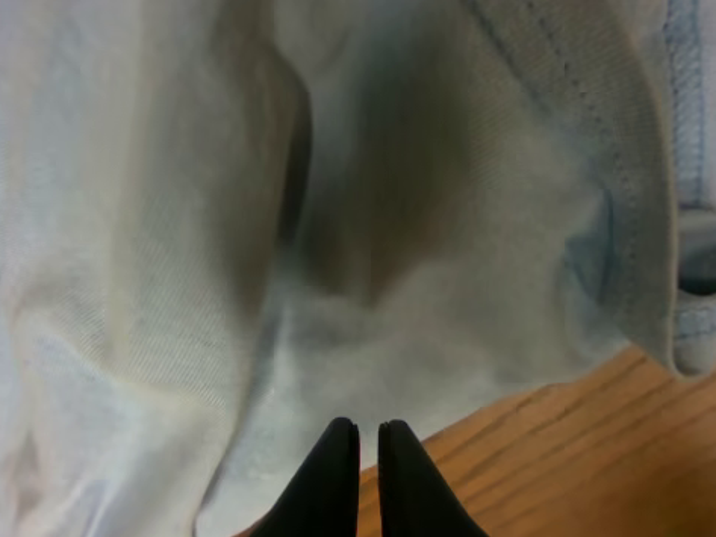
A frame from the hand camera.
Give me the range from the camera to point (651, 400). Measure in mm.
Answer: ~146 millimetres
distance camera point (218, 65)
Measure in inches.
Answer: ~4.1 inches
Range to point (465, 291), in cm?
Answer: ~12.9 centimetres
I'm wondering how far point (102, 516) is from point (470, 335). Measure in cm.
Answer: ~14.3 centimetres
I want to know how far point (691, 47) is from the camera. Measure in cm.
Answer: ~9.8 centimetres
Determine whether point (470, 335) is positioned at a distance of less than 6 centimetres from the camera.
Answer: No
